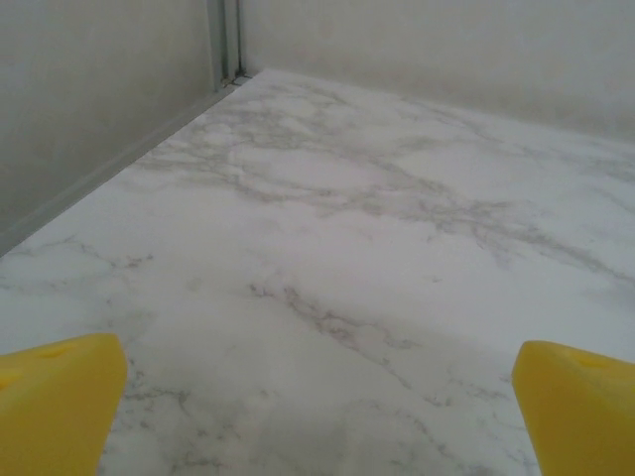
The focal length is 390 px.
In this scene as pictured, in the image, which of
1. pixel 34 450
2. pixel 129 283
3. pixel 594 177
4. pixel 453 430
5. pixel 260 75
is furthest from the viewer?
pixel 260 75

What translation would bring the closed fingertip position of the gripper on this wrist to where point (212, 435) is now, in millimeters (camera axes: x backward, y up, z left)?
(-65, -53, 44)

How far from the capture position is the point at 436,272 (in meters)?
0.241

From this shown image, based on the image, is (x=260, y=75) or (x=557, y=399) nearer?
(x=557, y=399)

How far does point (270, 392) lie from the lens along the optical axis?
17.6 centimetres

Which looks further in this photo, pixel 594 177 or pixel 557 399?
pixel 594 177

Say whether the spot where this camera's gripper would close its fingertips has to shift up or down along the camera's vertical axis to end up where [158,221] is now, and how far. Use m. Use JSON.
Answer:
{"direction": "up", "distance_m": 0.039}

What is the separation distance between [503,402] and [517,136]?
0.304 meters

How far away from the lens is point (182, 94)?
0.441m

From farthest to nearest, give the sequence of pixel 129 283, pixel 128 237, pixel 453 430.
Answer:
pixel 128 237 → pixel 129 283 → pixel 453 430

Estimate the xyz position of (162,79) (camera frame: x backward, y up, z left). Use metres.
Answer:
(-0.405, 0.164, 0.162)

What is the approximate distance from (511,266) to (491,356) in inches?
2.99

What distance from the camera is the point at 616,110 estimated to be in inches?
16.32

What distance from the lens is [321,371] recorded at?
18.6 cm

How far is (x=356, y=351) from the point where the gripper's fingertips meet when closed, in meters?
0.106

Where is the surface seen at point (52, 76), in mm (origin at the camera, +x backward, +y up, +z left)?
(-288, 120, 198)

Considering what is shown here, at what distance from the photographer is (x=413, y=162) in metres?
0.340

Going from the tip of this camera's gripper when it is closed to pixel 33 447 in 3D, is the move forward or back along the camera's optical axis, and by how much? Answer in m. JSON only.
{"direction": "back", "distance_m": 0.028}

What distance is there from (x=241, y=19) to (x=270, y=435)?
486 millimetres

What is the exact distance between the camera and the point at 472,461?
0.161 meters

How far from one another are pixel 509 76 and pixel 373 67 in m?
0.154

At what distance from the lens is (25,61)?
10.52 inches

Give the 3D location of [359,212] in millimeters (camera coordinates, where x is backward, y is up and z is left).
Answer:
(-280, 17, -31)

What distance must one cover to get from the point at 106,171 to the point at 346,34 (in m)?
0.316

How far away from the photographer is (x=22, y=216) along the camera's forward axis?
0.923 ft

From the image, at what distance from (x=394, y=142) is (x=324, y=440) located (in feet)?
0.903

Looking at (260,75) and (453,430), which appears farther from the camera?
(260,75)
